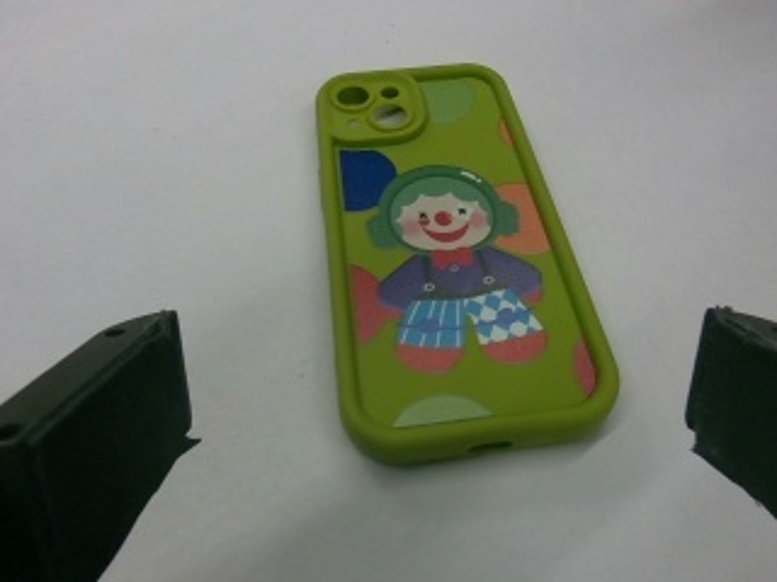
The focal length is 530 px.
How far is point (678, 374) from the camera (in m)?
0.16
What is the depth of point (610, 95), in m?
0.23
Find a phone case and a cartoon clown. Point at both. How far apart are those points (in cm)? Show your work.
Phone case: at (477, 364), depth ≈ 14.5 cm
Cartoon clown: at (462, 284), depth ≈ 15.9 cm
Difference in the image plane ≈ 2.2 cm
Depth difference = 15.9 − 14.5 = 1.4 cm
Distance = √(difference in the image plane² + depth difference²) = √(2.2² + 1.4²) = 2.6 cm
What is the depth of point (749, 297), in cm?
17.1
